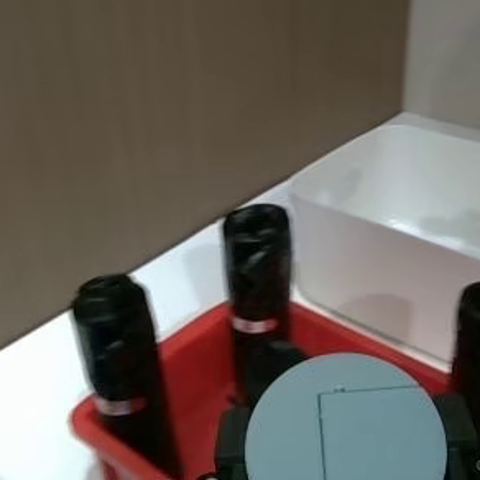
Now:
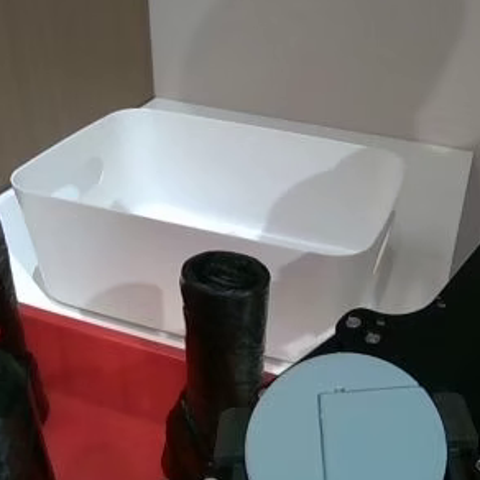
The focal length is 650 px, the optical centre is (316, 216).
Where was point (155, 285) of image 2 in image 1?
[406, 299]
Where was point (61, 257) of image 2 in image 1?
[323, 260]
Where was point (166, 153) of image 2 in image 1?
[421, 170]
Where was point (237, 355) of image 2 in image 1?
out of view
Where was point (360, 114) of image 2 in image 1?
out of view
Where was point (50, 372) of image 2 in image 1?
hidden
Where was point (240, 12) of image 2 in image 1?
out of view
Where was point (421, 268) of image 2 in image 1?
out of view
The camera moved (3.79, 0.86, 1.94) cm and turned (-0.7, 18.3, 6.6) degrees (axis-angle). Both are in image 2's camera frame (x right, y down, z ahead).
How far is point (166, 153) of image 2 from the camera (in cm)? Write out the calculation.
Same point in image 1: (421, 170)
Lens distortion: small
Without the rotation = (421, 170) rotated by (0.7, -18.3, -6.6) degrees = (206, 162)
Parallax in x = 206 − 166 = 40 px
Pixels from centre = 206 − 316 = -110 px
Depth = (focal length × move right − pixels from centre × move ahead) ÷ parallax = (650 × 3.79 − (-110) × 1.94) ÷ 40 = (2463.5 − (-213.4)) ÷ 40 = 2676.9 ÷ 40 = 66.9 cm
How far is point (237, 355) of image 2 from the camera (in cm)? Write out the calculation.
Same point in image 1: out of view, so can't triangulate
Depth by eye ≈ 34.3 cm
